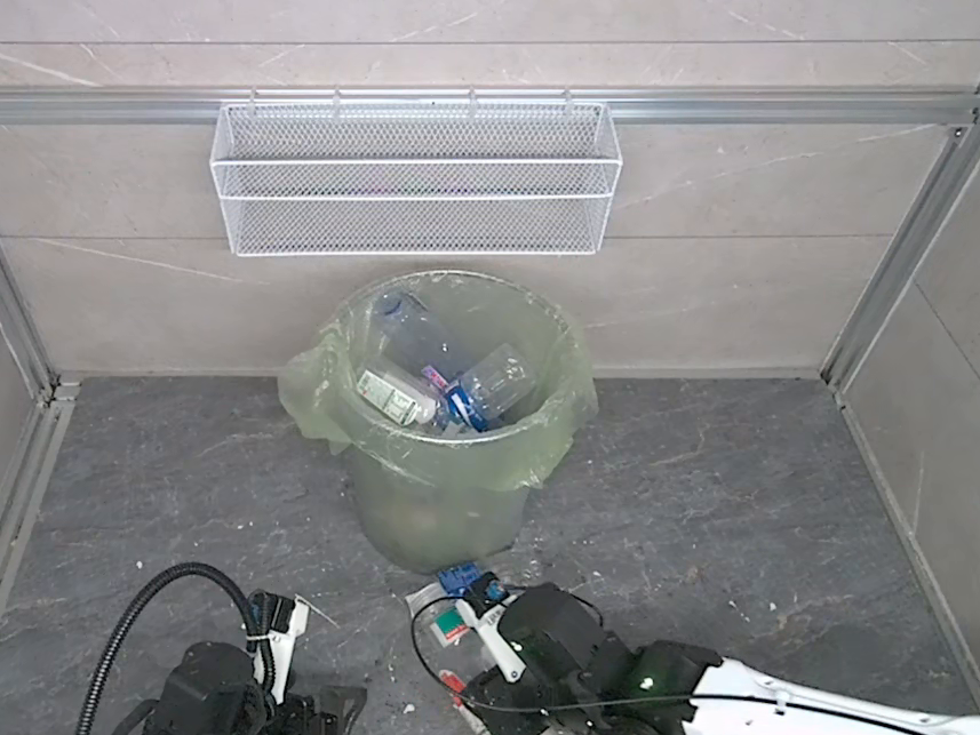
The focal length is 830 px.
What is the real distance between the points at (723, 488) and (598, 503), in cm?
17.0
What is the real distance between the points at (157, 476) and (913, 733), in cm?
90.6
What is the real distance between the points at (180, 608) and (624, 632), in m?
0.525
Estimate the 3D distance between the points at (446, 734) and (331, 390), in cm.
38.9
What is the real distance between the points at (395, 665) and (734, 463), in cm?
54.8
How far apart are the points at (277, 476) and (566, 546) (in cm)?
39.1
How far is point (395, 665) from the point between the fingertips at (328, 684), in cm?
13.7
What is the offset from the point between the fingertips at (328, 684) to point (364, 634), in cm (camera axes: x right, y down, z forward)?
2.8, -1.7, 14.0
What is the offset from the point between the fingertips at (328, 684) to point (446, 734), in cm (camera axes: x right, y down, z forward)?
12.0, 7.3, 6.8
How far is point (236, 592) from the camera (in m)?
0.687
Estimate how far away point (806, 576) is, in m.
1.023
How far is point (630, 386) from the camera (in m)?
1.220
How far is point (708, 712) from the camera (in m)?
0.562
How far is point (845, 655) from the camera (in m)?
0.956
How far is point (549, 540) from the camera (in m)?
1.056
